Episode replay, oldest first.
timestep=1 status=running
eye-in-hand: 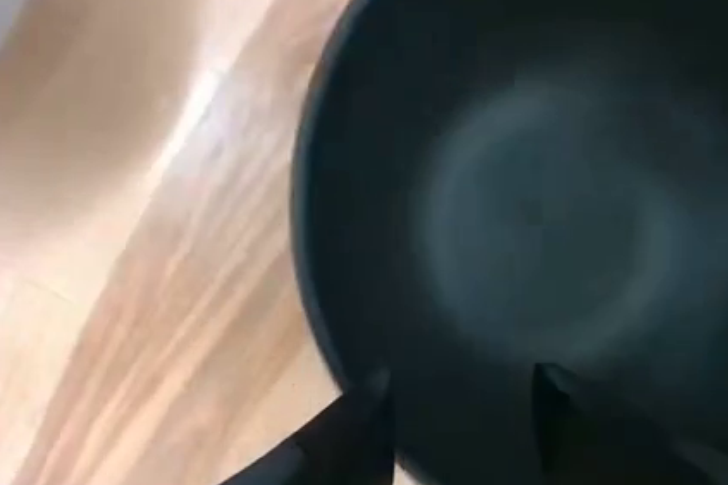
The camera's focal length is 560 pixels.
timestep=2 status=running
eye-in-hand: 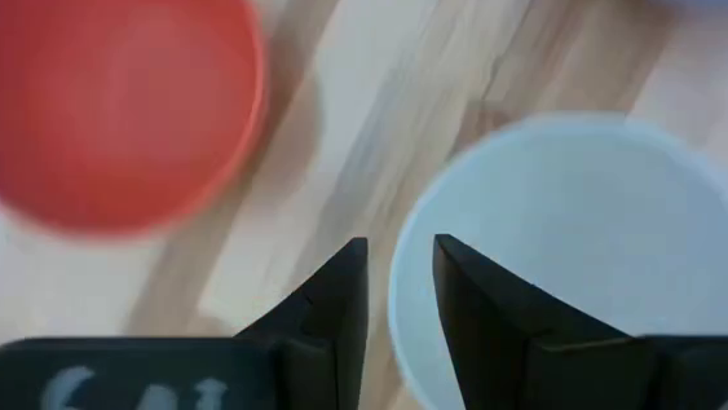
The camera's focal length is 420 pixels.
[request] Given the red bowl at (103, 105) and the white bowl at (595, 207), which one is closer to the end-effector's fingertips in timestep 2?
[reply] the white bowl
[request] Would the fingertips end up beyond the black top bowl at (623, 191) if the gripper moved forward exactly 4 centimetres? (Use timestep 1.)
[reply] no
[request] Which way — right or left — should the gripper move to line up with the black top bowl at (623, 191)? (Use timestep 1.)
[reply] right
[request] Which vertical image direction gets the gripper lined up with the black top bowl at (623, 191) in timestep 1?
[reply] up
